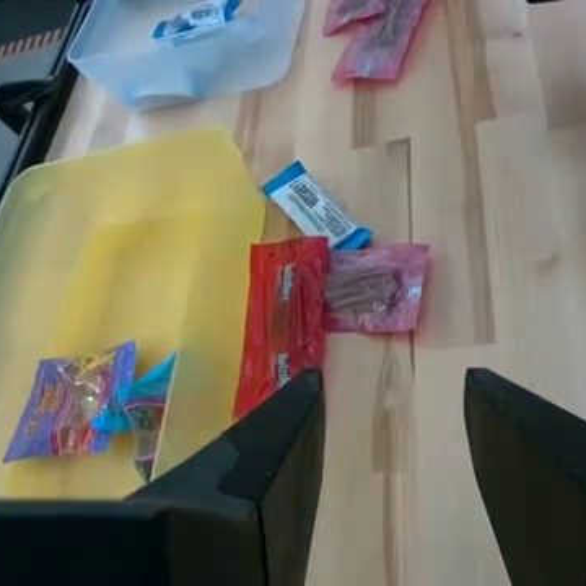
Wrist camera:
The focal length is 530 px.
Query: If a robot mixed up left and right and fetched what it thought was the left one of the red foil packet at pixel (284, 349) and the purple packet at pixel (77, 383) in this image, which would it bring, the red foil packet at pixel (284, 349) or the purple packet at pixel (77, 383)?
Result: The red foil packet.
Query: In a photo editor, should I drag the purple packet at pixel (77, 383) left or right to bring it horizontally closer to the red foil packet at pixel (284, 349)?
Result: Right.
